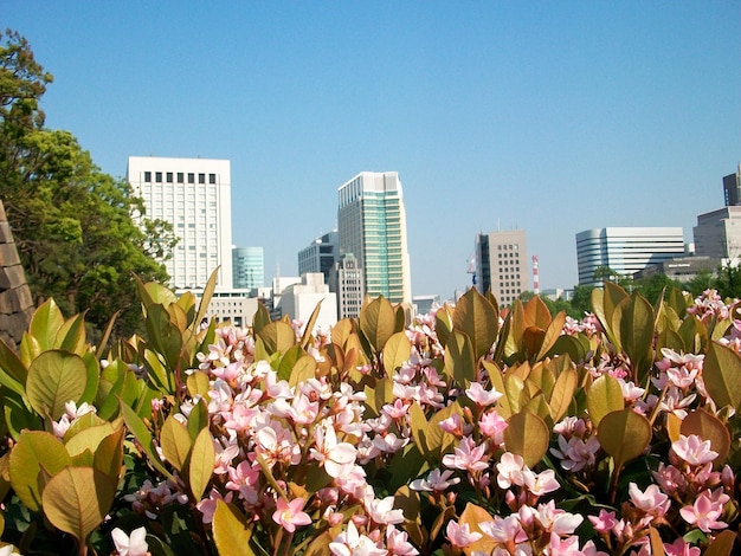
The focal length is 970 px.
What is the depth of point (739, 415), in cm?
58.8
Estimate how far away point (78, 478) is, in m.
0.48
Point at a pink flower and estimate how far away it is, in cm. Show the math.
Location: (706, 511)
Opposite edges: (685, 521), (729, 498)
Apparent size = √((729 - 685)² + (521 - 498)²) = 50 px
Real size ≈ 2.6 cm
Depth = focal length · real size / apparent size = 970 · 2.6 / 50 = 50.4 cm
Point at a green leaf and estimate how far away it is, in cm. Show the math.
Location: (36, 465)
Opposite edges: (24, 503), (46, 433)
Apparent size = √((46 - 24)² + (503 - 433)²) = 73 px
Real size ≈ 3.8 cm
Depth = focal length · real size / apparent size = 970 · 3.8 / 73 = 50.5 cm
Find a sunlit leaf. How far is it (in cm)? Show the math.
Location: (78, 500)
Opposite edges: (55, 525), (103, 473)
Apparent size = √((103 - 55)² + (525 - 473)²) = 71 px
Real size ≈ 3.6 cm
Depth = focal length · real size / apparent size = 970 · 3.6 / 71 = 49.2 cm
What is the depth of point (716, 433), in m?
0.53
